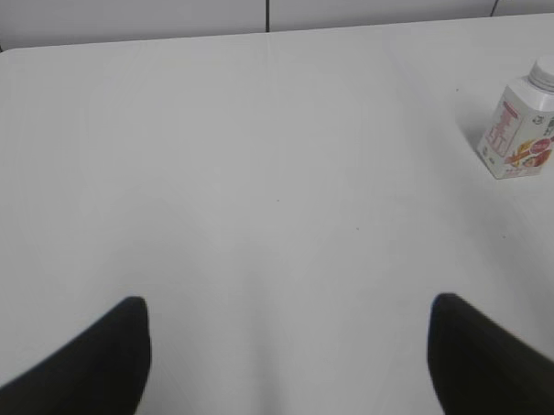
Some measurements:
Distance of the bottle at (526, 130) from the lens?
The bottle at (526, 130) sits about 14 inches away.
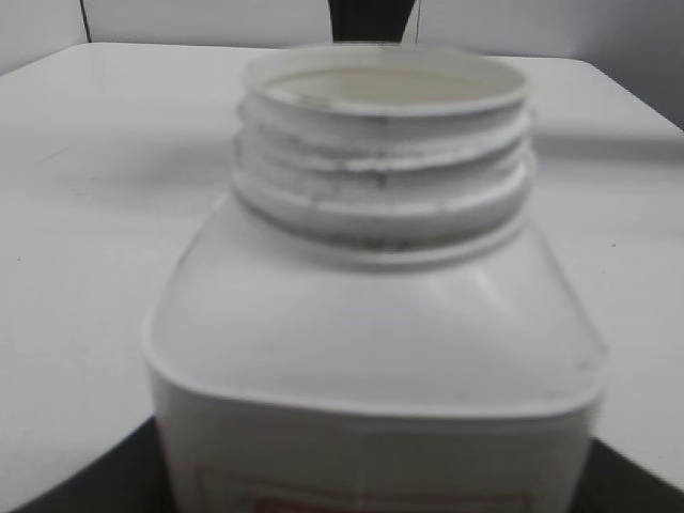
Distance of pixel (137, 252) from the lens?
Pixel (137, 252) sits about 10 inches away.
